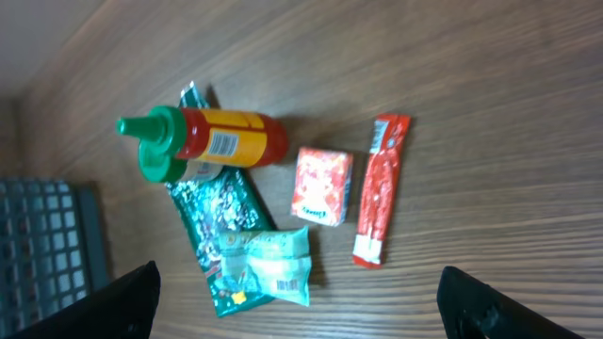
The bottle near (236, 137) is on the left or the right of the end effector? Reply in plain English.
Relative to the gripper, the bottle near (236, 137) is on the left.

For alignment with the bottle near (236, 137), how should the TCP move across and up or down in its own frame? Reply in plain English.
To center the bottle near (236, 137) on the tool axis, the gripper moves 2.3 inches to the left and 0.8 inches down.

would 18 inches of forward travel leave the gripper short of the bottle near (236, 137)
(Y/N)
N

